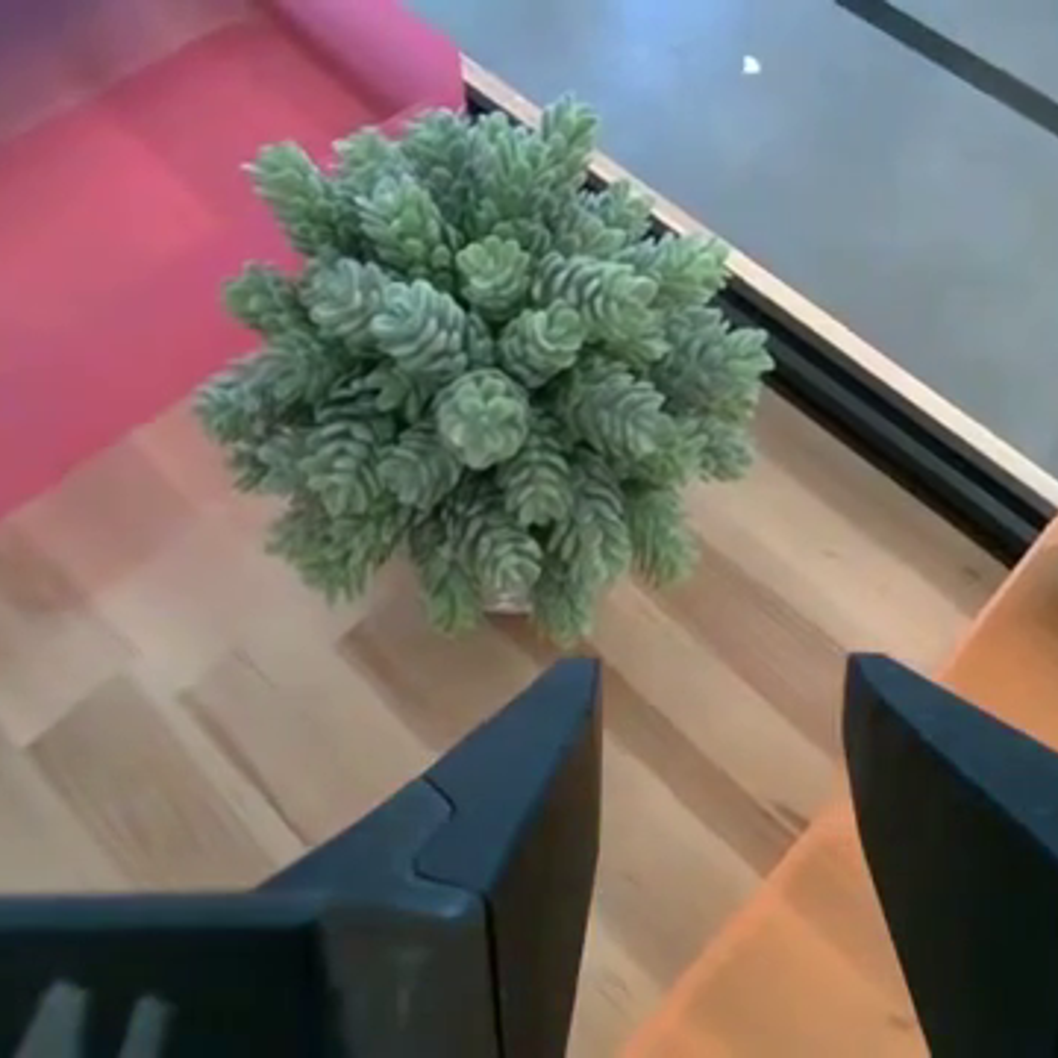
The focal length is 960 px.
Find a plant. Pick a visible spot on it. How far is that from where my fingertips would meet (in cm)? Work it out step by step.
Where the fingertips would meet: pixel (737, 694), depth ~ 10.9 cm
Plant: pixel (498, 383), depth ~ 21.3 cm
Forward = object depth - fingertip depth = 21.3 - 10.9 = 10.4 cm
Right of the fingertips ~ -4.3 cm
Down from the fingertips ~ -5.2 cm
Straight-line distance = sqrt(forward**2 + right**2 + down**2) = sqrt(10.4**2 + (-4.3)**2 + (-5.2)**2) = 12.4 cm
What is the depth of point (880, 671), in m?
0.100
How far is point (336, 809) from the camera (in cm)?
30.0
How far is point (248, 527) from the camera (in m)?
0.343
